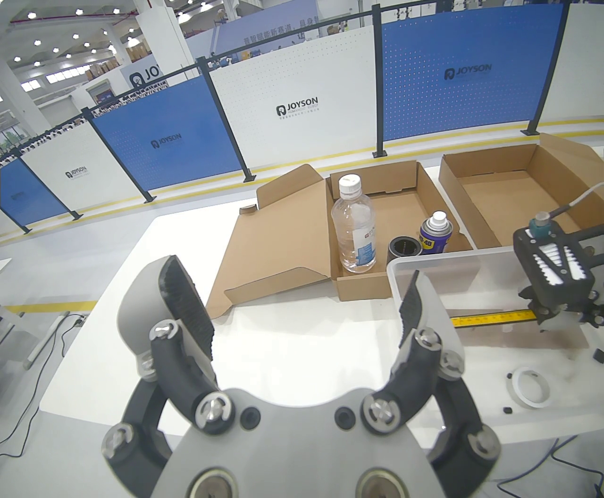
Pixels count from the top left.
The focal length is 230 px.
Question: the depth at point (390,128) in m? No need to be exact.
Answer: 2.2

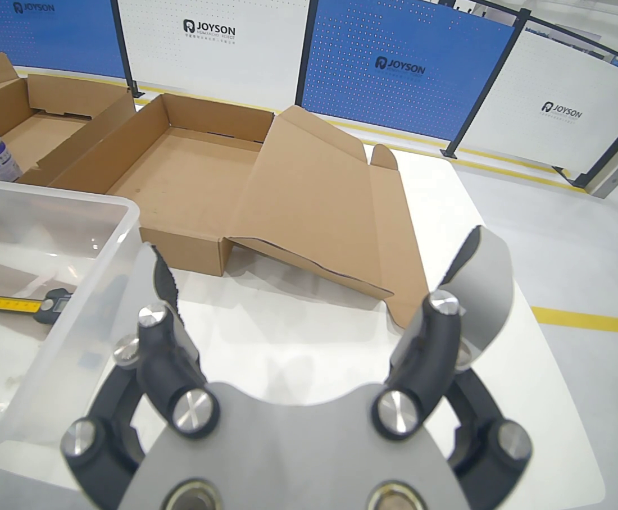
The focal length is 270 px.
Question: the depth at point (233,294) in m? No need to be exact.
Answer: 0.3

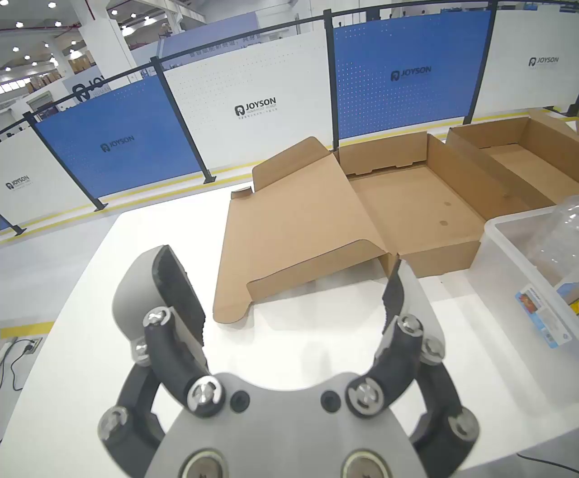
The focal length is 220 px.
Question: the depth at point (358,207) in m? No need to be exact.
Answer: 0.3

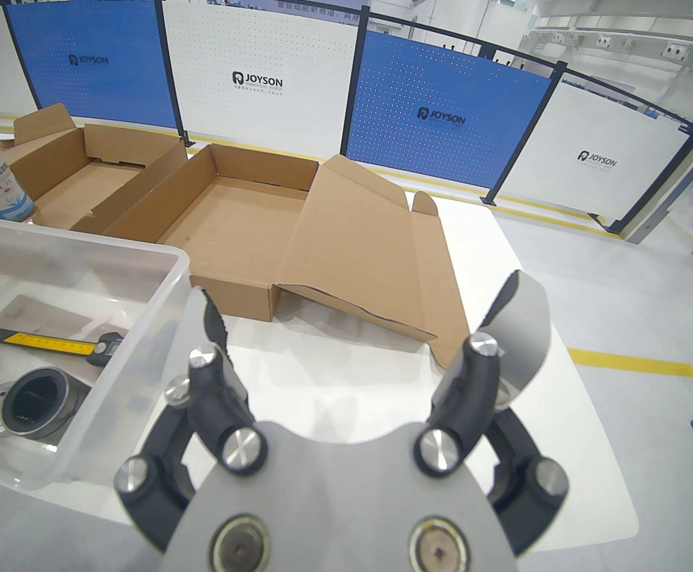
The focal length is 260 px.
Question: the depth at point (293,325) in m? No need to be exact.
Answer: 0.3

